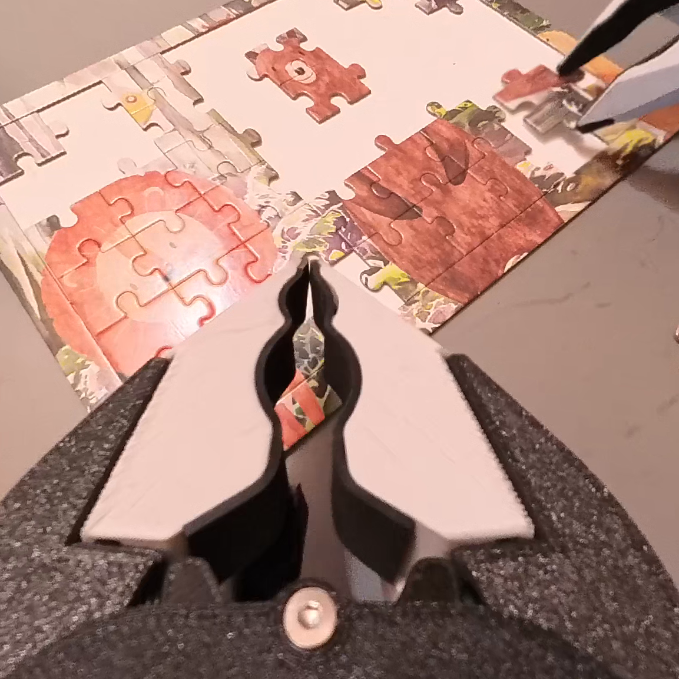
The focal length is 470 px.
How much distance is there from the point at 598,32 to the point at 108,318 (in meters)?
0.244

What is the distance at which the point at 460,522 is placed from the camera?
68mm

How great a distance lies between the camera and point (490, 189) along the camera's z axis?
0.700 feet

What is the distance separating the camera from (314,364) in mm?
176

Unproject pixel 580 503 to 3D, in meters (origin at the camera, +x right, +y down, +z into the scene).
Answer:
(0.034, 0.023, 0.071)

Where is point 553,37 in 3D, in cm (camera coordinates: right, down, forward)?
(11.7, -16.6, 25.6)

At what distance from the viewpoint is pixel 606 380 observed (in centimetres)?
18.2

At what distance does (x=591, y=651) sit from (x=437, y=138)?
0.213 metres

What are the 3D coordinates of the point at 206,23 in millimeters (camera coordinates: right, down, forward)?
(-74, -174, 247)

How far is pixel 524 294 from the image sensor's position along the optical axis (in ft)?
0.641

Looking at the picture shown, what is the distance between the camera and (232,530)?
6.8 centimetres

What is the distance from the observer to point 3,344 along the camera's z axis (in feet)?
0.567

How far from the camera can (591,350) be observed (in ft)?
0.612

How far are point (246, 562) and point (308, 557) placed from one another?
85 mm

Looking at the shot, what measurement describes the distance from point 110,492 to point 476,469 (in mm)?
55

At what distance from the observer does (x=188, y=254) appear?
0.192 m
